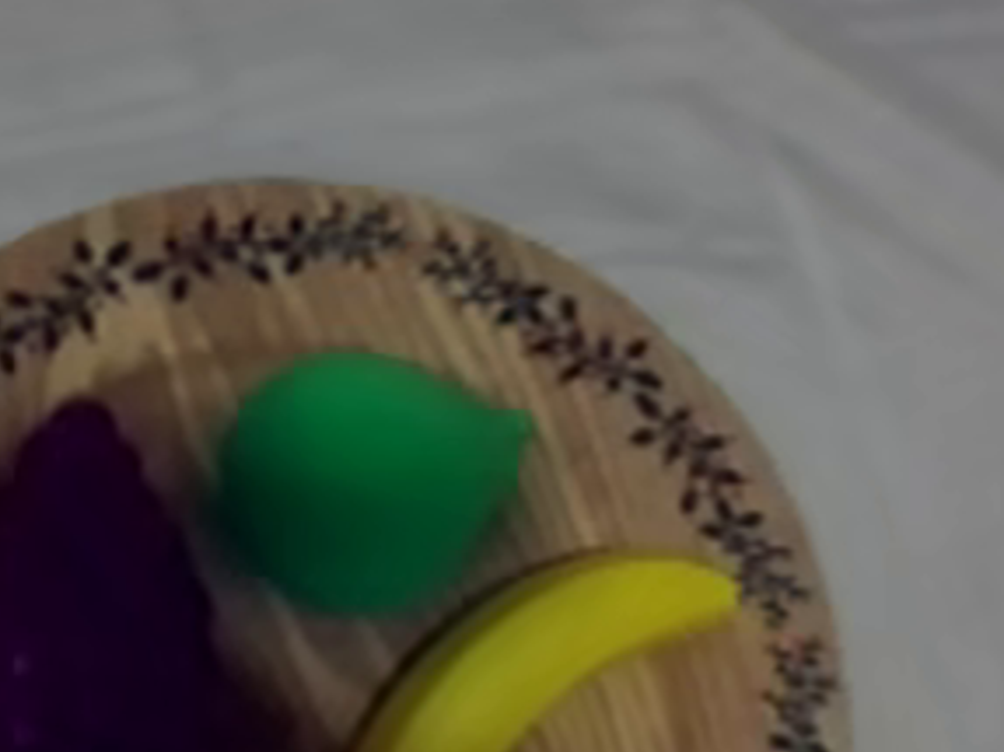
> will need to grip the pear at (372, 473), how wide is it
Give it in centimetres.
6.8 centimeters
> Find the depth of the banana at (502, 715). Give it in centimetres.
32.3 centimeters
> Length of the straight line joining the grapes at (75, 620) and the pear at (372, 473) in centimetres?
7.5 centimeters
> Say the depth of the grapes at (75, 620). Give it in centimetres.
30.1 centimeters
